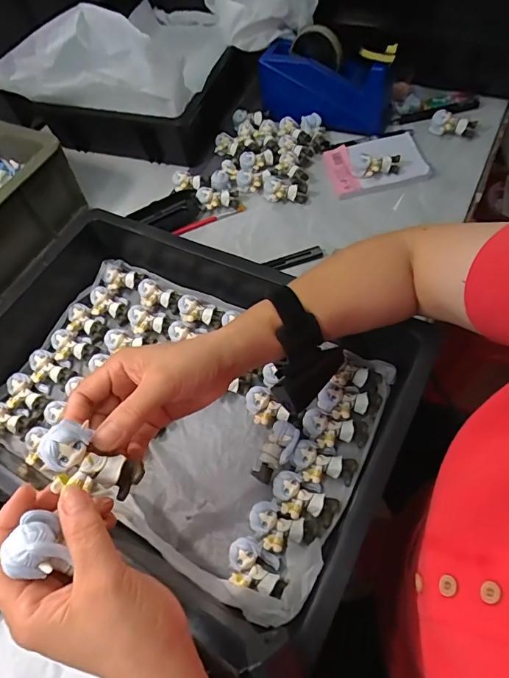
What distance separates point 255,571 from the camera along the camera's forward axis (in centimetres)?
35.4

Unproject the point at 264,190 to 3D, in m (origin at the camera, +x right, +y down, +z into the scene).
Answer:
(0.013, -0.198, 0.559)

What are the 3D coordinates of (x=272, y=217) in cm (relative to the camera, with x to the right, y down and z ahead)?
(2.4, -16.0, 55.2)

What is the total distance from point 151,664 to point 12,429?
0.33 meters

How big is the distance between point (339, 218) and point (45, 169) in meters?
0.38

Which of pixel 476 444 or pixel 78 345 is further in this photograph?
pixel 78 345

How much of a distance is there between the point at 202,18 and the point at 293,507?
0.72 m

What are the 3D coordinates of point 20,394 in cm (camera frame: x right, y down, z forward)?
(-26.1, 6.2, 46.6)

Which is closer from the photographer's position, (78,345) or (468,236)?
(468,236)

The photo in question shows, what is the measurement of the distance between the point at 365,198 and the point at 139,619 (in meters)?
0.49

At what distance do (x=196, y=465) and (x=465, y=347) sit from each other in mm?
281

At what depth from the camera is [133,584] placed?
217mm

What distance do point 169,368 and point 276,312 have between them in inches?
3.86

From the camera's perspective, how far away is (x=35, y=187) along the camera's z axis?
1.761 feet

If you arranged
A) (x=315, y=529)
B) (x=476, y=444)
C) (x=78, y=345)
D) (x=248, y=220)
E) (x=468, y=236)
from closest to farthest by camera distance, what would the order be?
(x=476, y=444), (x=468, y=236), (x=315, y=529), (x=78, y=345), (x=248, y=220)

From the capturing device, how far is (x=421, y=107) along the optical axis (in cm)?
52.6

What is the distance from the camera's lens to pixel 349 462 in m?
0.40

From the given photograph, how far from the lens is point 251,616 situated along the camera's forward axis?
13.18 inches

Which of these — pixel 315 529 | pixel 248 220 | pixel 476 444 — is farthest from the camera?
pixel 248 220

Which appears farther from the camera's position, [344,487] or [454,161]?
[454,161]

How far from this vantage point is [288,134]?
55.9 cm

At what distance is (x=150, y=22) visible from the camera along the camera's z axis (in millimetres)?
723

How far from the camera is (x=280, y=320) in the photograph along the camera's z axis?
1.082ft
